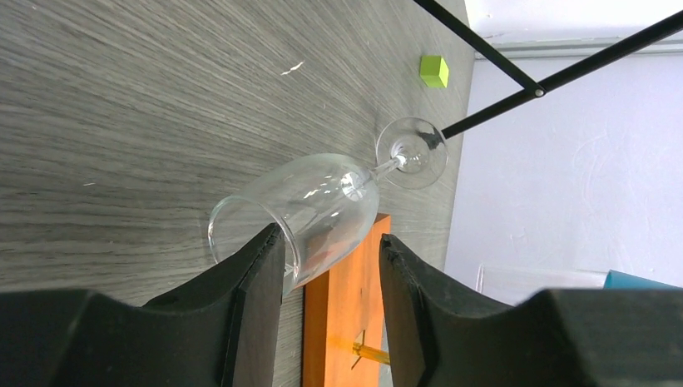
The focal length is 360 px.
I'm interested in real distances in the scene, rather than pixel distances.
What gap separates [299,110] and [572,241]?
0.764 meters

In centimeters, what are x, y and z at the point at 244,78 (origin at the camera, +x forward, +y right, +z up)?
(17.4, -4.7, 5.6)

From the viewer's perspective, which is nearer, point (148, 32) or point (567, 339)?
point (567, 339)

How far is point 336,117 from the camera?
10.32 inches

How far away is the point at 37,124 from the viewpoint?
3.98 inches

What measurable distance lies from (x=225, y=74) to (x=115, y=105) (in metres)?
0.055

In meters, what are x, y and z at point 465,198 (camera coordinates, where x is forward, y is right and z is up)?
(0.853, 0.294, -0.012)

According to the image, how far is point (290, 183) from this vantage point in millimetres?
178

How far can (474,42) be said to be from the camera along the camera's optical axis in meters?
0.311

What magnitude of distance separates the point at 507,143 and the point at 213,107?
804 millimetres

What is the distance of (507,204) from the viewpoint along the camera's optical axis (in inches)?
32.12

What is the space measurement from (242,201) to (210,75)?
57mm

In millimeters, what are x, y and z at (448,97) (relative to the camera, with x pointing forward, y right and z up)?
(615, 183, 164)

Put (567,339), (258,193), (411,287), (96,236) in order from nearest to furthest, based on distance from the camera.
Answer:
(567,339)
(411,287)
(96,236)
(258,193)

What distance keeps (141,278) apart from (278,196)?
0.065m

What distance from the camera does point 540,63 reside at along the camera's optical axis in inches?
31.90

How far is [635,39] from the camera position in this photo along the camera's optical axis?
0.892 feet

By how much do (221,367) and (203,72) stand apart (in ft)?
0.413

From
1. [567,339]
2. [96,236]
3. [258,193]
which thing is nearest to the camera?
[567,339]

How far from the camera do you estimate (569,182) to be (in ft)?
2.530

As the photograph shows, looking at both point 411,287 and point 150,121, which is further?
point 150,121

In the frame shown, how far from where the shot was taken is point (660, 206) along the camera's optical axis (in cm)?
70.5
